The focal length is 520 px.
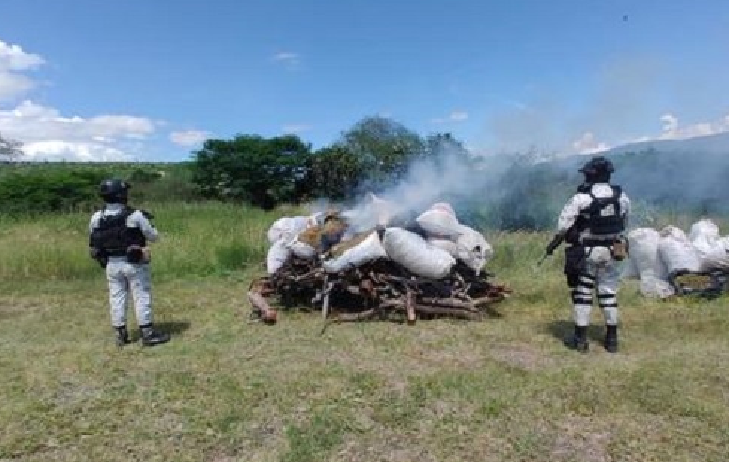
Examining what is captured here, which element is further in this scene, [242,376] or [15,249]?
[15,249]

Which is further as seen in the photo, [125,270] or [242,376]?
[125,270]

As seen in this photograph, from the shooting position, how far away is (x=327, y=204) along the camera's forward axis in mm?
10642

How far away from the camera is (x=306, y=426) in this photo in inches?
143

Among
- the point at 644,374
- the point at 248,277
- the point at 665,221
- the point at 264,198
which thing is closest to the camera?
the point at 644,374

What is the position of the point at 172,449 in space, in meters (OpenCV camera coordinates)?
(-1.24, 1.43, 3.45)

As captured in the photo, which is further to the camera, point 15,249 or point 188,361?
point 15,249

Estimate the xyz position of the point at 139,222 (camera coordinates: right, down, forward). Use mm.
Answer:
(-2260, -75, 5485)

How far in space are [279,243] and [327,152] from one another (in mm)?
17564

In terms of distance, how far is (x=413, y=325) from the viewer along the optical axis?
6.02m

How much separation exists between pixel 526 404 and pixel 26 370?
4.47 m

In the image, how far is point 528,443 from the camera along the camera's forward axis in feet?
10.6

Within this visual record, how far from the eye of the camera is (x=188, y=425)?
3753mm

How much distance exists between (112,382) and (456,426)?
300 centimetres

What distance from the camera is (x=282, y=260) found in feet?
23.4

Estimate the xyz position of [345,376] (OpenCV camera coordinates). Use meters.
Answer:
(-0.16, 1.27, 4.49)

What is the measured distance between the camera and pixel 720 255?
21.8 ft

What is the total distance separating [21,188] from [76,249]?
73.5ft

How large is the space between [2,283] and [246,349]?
619 cm

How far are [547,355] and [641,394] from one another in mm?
1109

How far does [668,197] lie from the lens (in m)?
13.2

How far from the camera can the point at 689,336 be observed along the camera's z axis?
16.9ft

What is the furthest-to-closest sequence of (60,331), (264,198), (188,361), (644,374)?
(264,198), (60,331), (188,361), (644,374)
